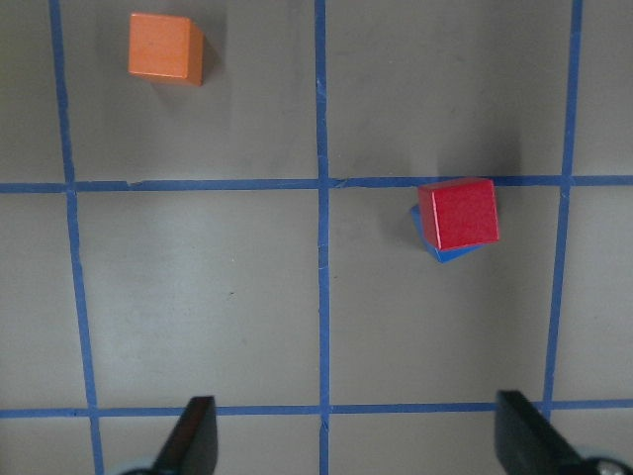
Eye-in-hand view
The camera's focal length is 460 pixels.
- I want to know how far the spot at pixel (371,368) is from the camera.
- 48.0 cm
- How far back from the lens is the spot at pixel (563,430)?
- 49.5 cm
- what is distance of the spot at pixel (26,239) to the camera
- 45.1 cm
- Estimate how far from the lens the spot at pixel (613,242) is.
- 46.1 cm
